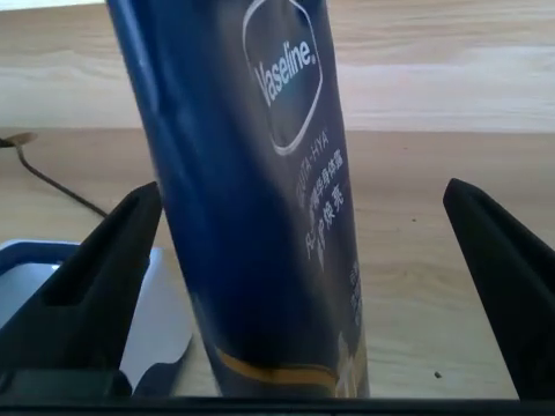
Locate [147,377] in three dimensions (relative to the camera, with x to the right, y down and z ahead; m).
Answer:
(-0.059, 0.077, 0.172)

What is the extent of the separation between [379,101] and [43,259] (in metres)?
0.34

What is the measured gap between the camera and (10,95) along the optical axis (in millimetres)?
479

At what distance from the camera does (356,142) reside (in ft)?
1.21

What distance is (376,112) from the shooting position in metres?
0.41

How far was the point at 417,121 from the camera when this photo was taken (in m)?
0.40

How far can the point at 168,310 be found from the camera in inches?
7.56

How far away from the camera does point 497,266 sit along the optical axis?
0.305ft

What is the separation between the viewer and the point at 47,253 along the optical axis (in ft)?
0.61

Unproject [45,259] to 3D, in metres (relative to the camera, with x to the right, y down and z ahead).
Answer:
(-0.115, 0.026, 0.187)

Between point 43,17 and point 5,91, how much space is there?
13.6cm

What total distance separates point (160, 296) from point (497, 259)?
0.15 metres

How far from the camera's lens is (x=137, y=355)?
0.541 feet

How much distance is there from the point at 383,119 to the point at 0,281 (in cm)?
35.9

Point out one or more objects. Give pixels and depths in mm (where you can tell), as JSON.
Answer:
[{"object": "scanner", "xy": [14, 289], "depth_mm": 178}, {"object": "tube", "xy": [257, 208]}]
